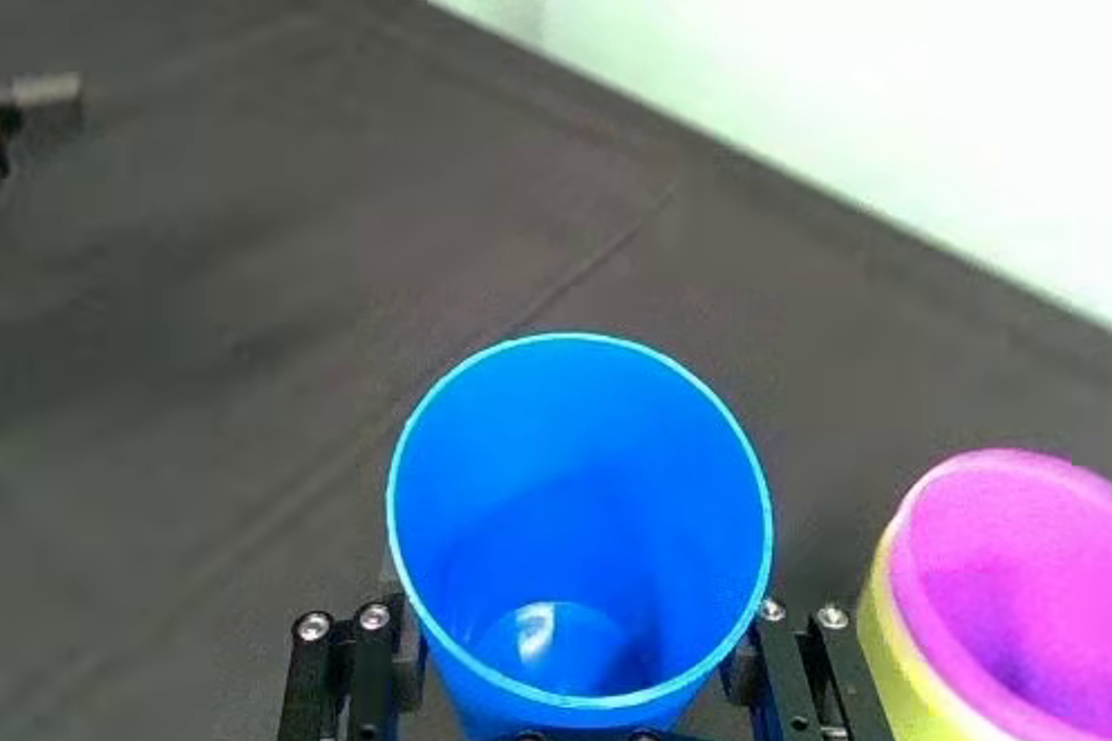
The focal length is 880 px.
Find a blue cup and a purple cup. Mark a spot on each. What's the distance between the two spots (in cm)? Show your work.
Blue cup: pixel (580, 513), depth: about 18.0 cm
Purple cup: pixel (1052, 598), depth: about 20.7 cm
Offset across the image: about 11.8 cm
Depth offset = 20.7 - 18.0 = 2.7 cm
Distance = sqrt(offset across the image^2 + depth offset^2) = sqrt(11.8^2 + 2.7^2) = 12.1 cm
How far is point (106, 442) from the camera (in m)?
0.299
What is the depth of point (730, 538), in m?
0.154
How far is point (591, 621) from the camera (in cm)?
19.0
